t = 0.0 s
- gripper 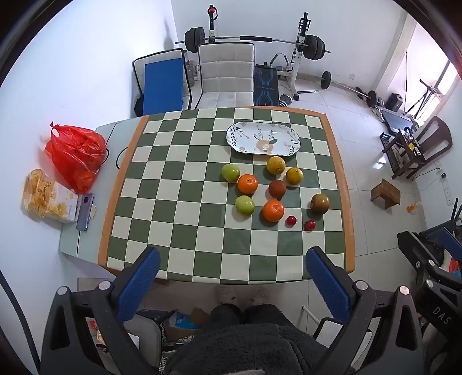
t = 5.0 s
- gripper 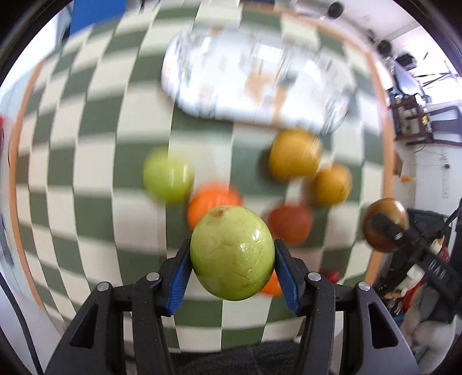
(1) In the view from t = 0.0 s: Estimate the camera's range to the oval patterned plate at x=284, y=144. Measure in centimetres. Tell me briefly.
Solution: It's roughly 62.4 cm from the lens.
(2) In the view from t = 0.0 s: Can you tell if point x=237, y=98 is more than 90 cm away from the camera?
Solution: Yes.
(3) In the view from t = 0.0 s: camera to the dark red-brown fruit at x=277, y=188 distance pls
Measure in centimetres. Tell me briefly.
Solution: About 51.4 cm.
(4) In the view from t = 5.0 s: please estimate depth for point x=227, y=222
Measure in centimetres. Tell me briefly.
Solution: The depth is 10.2 cm.
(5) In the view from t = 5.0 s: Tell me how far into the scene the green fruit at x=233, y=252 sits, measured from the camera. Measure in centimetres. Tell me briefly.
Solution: About 9.3 cm.
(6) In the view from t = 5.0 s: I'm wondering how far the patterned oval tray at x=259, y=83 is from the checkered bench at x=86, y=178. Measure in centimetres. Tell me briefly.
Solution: About 29.2 cm apart.
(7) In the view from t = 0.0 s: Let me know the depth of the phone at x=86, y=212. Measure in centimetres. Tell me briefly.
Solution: I'd say 52.9 cm.
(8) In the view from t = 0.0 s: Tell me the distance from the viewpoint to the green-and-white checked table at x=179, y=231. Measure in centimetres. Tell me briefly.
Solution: The green-and-white checked table at x=179, y=231 sits about 51.4 cm away.
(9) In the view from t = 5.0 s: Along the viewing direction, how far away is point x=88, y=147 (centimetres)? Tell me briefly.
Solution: Looks like 19.4 cm.
